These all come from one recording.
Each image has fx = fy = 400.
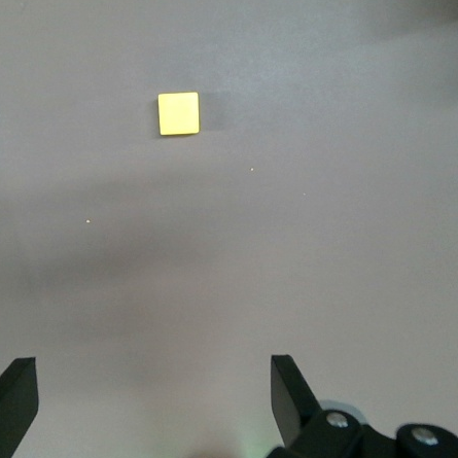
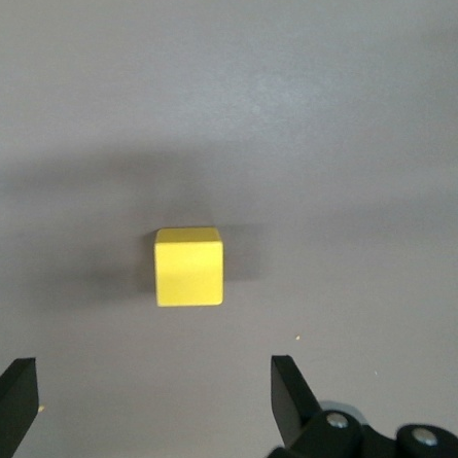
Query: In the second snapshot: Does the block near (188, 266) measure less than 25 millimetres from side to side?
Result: No
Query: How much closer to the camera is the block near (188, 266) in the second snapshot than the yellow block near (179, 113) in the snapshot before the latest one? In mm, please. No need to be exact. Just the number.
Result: 201
